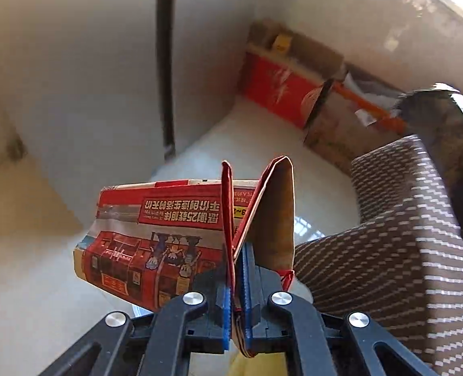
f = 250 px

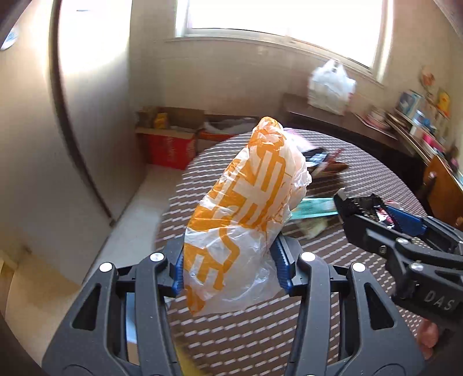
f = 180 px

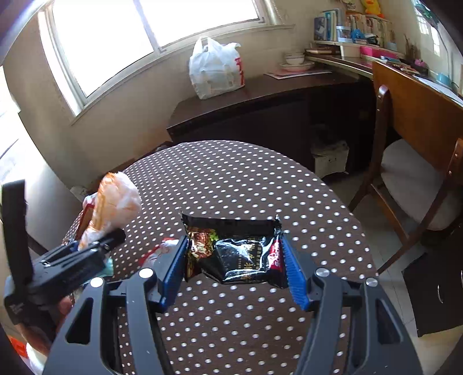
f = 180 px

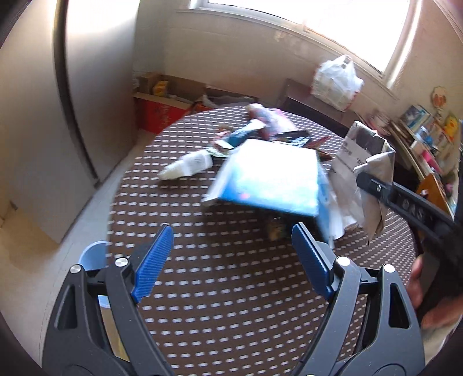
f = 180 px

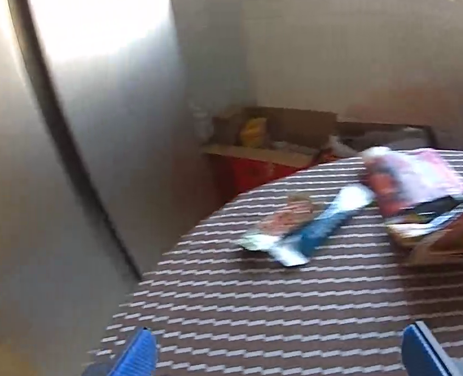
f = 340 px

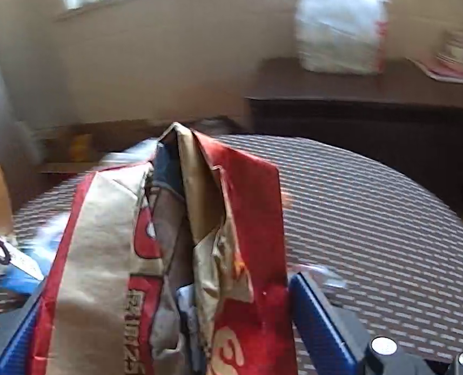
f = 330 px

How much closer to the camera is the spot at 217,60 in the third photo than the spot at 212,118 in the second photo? 0.408 metres
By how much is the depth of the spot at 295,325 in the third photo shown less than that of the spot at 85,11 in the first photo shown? 0.234 metres
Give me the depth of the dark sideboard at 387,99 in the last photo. 0.704 metres
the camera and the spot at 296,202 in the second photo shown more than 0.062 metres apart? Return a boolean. true
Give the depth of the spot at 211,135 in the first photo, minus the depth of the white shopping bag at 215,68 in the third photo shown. 0.477 metres
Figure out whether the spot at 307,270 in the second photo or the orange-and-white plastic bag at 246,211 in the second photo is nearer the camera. the spot at 307,270 in the second photo
